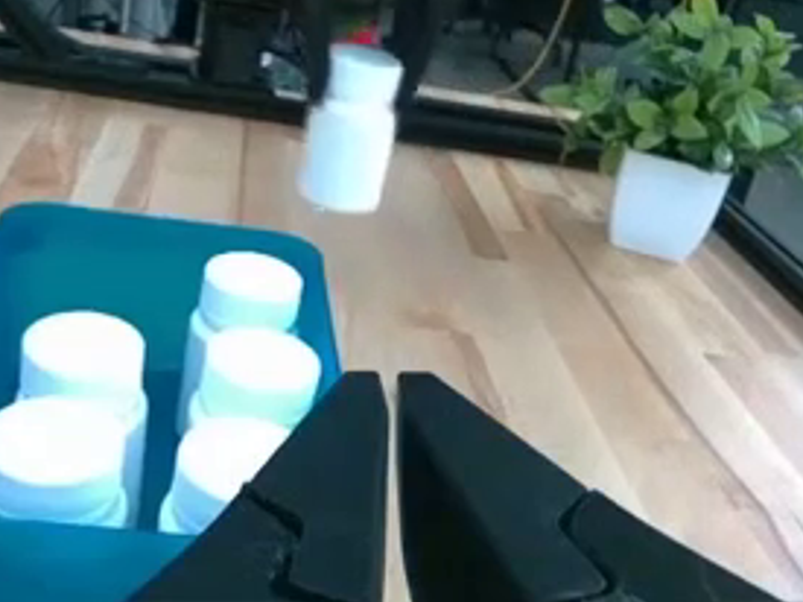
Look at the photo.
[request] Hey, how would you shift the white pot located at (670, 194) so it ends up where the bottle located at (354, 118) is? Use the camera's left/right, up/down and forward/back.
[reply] 0.201 m left, 0.022 m up, 0.162 m back.
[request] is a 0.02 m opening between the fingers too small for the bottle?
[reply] Yep.
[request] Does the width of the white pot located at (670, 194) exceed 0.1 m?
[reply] Nope.
